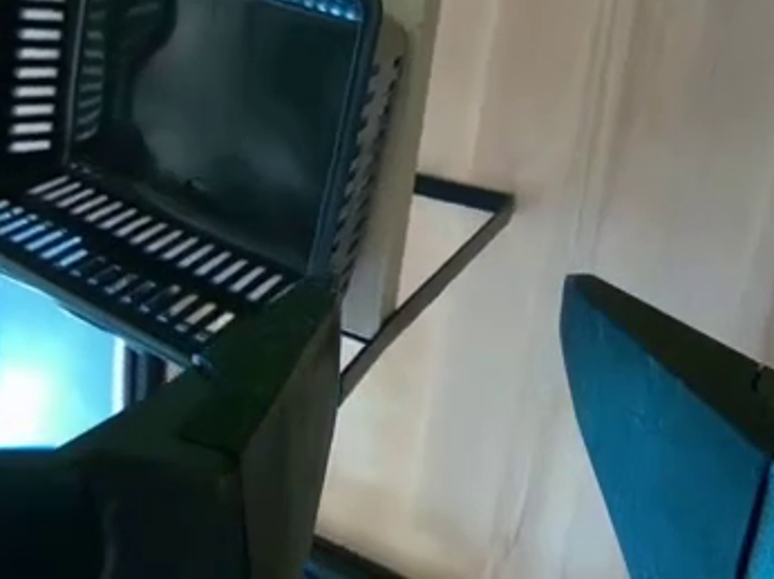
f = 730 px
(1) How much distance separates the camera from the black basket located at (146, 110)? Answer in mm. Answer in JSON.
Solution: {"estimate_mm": 259}
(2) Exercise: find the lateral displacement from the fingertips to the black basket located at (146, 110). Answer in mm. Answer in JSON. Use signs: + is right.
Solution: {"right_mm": -101}
